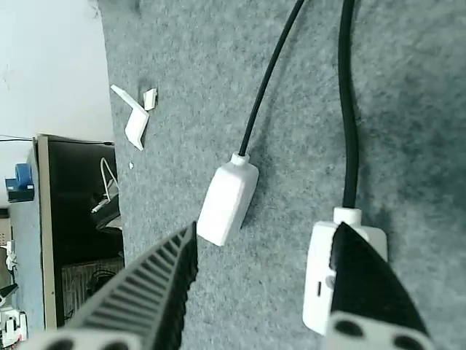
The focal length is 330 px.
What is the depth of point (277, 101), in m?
0.195
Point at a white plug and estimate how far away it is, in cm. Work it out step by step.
Position in the image: (231, 187)
Opposite edges: (211, 242), (244, 155)
Apparent size = √((244 - 211)² + (242 - 155)²) = 93 px
Actual size ≈ 5.8 cm
Depth = focal length · actual size / apparent size = 330 · 5.8 / 93 = 20.6 cm
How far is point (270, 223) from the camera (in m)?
0.201
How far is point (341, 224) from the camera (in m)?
0.119
